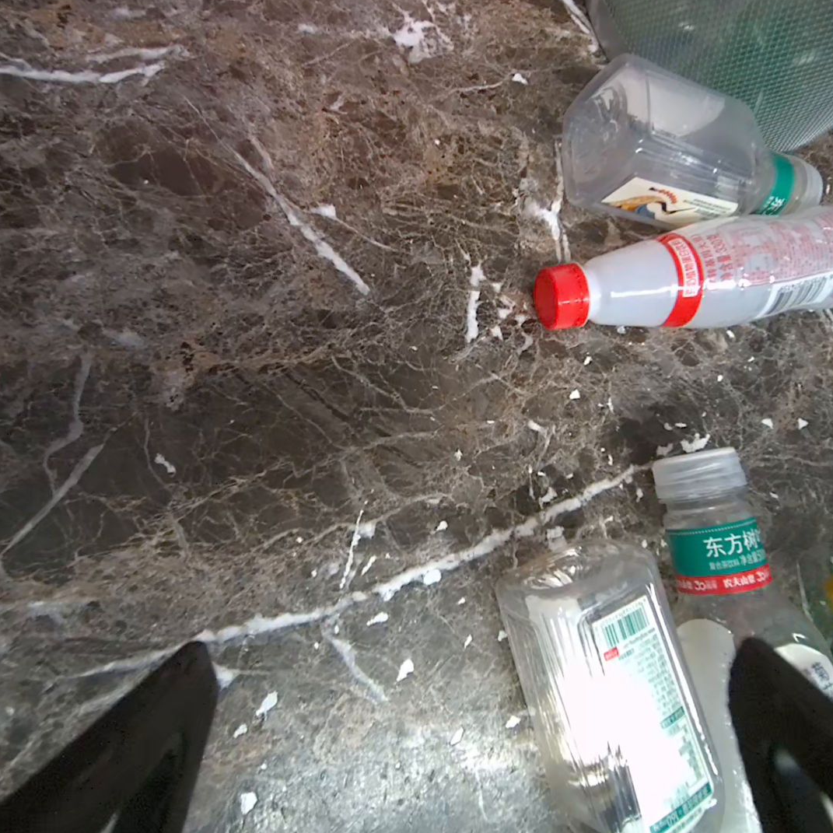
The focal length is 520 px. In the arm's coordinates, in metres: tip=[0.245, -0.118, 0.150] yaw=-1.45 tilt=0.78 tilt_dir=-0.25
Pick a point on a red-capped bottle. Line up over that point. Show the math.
Red-capped bottle: pixel (730, 274)
Where the gripper would land: (349, 582)
Error right in the picture ≈ 0.173 m
Error up in the picture ≈ 0.133 m
Picture right, in the arm's axes = (cos(yaw), sin(yaw)) = (cos(-1.45), sin(-1.45)) = (0.121, -0.993)
Picture up, in the arm's axes = (-sin(yaw), cos(yaw)) = (0.993, 0.121)
Move = error right × picture right + error up × picture up = 0.173 × (0.121, -0.993) + 0.133 × (0.993, 0.121) = (0.153, -0.156) m
Goal = tip + move = (0.245, -0.118) + (0.153, -0.156) = (0.398, -0.274) m
Length of the move = √(0.153² + (-0.156)²) = 0.219 m
Lined up already (within 0.02 m)? 0.219 ≥ 0.02, so no
